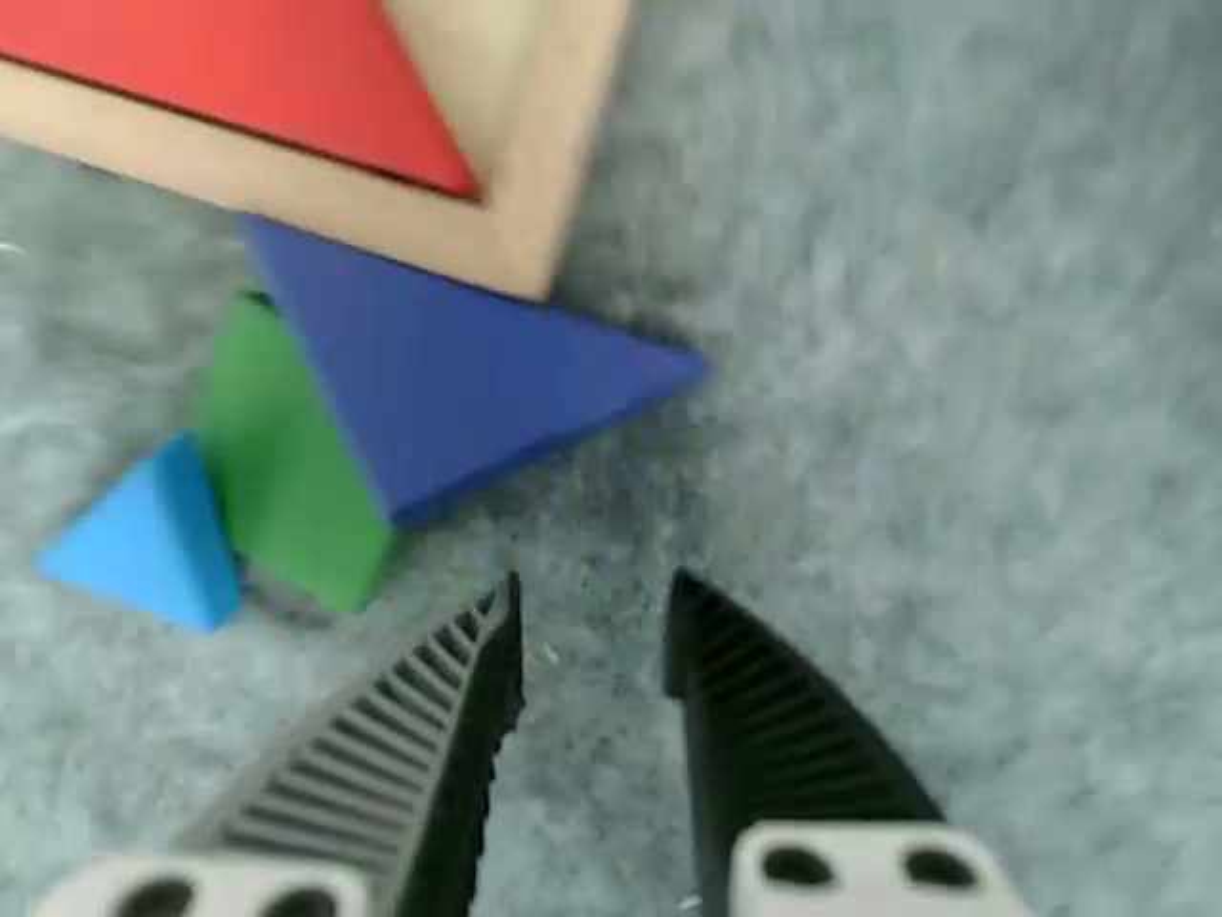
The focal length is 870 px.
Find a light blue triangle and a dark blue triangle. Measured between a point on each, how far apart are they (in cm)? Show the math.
Light blue triangle: pixel (153, 543), depth: about 11.3 cm
Dark blue triangle: pixel (459, 383), depth: about 10.3 cm
Gap across the image: about 4.6 cm
Depth gap = 11.3 - 10.3 = 1.0 cm
Total distance = sqrt(gap across the image^2 + depth gap^2) = sqrt(4.6^2 + 1.0^2) = 4.7 cm
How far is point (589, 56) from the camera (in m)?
0.098
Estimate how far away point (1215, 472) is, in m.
0.114
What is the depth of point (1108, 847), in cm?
13.1
